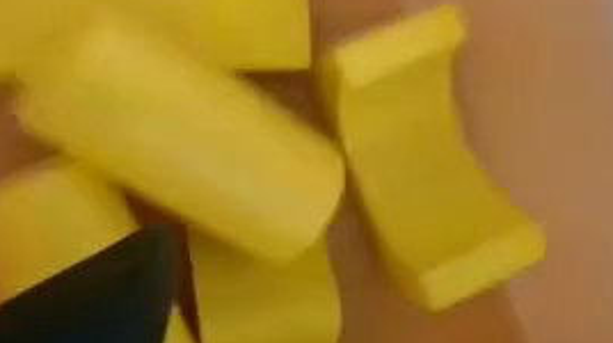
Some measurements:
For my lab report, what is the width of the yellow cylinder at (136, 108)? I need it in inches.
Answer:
1.1in.
